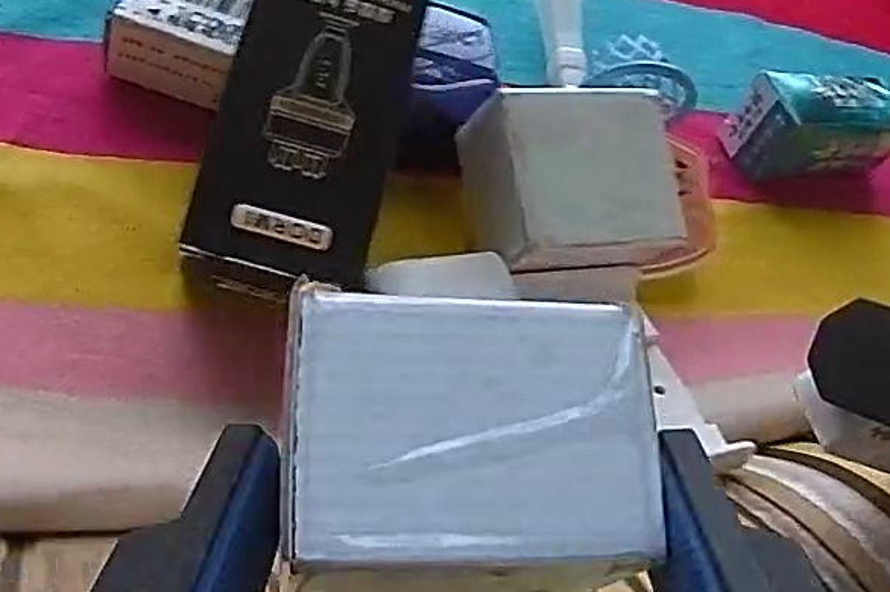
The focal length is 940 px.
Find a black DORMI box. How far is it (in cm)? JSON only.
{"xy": [306, 129], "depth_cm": 19.1}
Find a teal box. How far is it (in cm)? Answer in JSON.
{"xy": [804, 122], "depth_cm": 29.1}
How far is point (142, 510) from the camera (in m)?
0.170
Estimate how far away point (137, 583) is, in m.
0.083
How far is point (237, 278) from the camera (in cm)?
18.8
